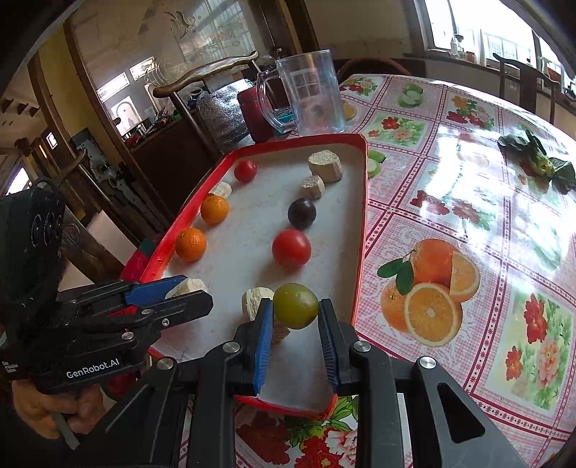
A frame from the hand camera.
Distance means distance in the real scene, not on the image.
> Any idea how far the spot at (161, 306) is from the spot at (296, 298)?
Around 84 mm
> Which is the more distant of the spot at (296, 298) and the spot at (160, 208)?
The spot at (160, 208)
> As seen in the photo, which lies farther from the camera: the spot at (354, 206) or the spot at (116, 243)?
The spot at (116, 243)
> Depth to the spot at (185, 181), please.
Around 1070 mm
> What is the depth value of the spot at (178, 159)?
Around 978 mm
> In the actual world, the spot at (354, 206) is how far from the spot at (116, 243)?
Around 1456 mm
